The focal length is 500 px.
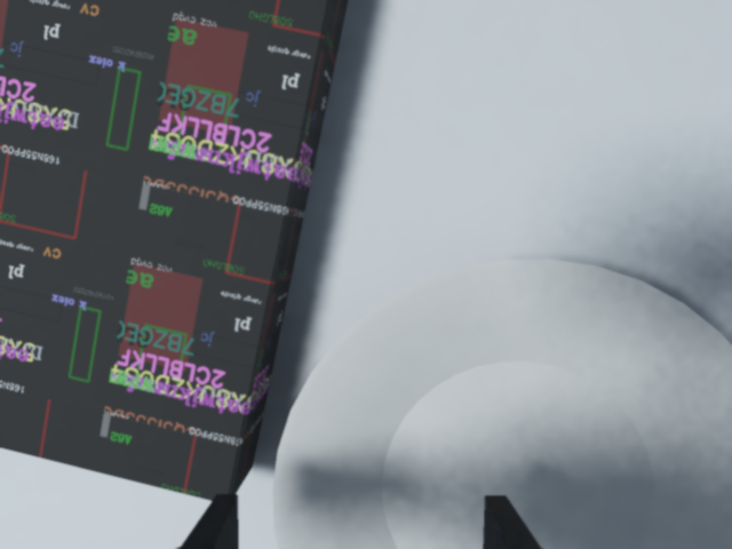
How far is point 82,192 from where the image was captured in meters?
0.161

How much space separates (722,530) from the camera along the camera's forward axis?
0.561 ft

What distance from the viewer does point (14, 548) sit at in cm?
20.3

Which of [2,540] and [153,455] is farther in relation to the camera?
[2,540]

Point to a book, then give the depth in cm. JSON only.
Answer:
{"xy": [152, 225], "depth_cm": 16.0}

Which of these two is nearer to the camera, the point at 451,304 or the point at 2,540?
the point at 451,304

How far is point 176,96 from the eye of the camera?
0.512 ft

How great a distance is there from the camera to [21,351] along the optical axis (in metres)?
0.167

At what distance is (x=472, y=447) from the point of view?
18.3 cm

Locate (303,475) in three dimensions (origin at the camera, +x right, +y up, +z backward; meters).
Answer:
(-0.022, -0.070, -0.176)

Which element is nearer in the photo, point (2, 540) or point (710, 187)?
point (710, 187)

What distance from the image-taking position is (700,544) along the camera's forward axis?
174 mm

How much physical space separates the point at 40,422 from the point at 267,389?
75 mm

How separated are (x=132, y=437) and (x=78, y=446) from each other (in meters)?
0.019

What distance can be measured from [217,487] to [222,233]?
0.275ft

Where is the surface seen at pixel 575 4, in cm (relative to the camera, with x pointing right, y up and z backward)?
(7.1, 9.2, -17.1)

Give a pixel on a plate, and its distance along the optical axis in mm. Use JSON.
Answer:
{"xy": [514, 418], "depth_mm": 181}

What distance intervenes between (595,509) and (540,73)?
0.512 ft

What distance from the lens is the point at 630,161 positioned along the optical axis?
0.174 m
